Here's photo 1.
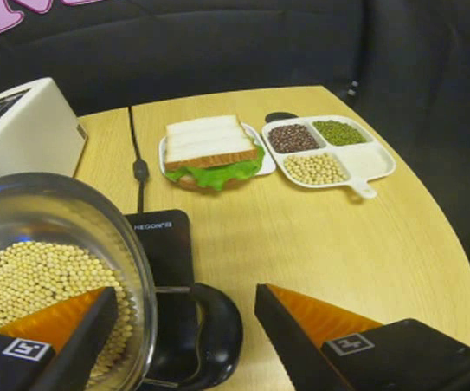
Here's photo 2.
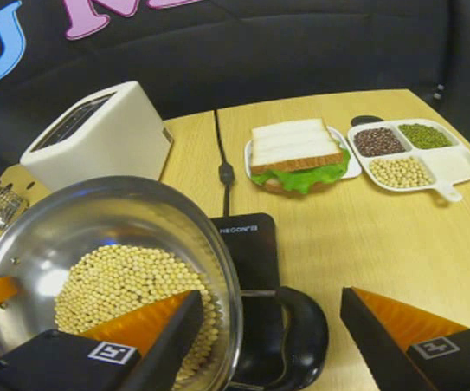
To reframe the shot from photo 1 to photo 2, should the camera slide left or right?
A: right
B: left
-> B
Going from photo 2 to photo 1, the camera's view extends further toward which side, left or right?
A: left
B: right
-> B
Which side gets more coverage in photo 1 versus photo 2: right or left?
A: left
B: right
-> B
